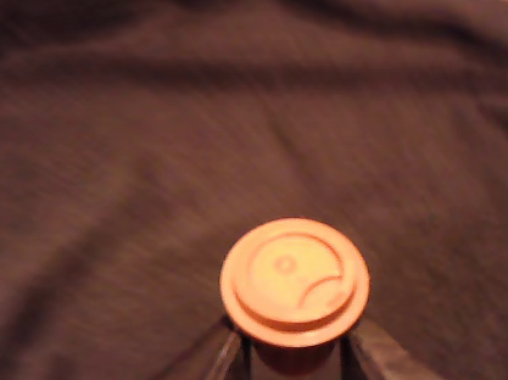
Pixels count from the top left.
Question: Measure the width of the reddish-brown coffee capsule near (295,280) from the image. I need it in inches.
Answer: Roughly 1.2in.

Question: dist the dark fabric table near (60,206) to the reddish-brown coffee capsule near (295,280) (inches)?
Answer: Roughly 7.0in.

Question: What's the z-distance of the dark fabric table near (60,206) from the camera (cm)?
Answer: Roughly 25.4cm.

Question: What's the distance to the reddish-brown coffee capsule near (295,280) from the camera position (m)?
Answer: Roughly 0.109m.

